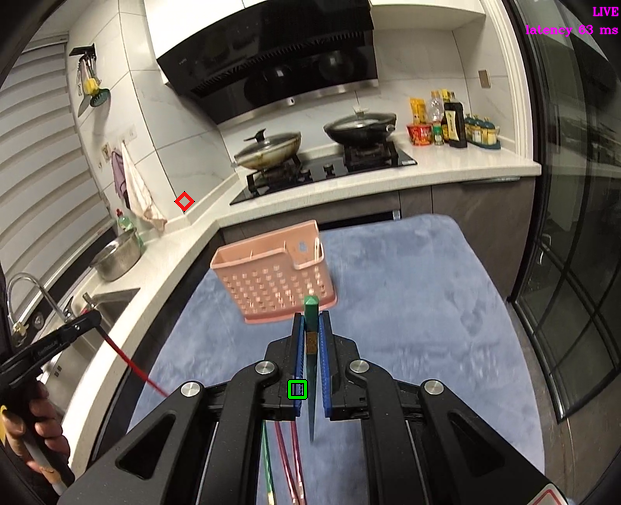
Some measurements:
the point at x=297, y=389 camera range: 7.3 cm
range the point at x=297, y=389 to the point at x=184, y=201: 101.3 cm
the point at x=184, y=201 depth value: 88.5 cm
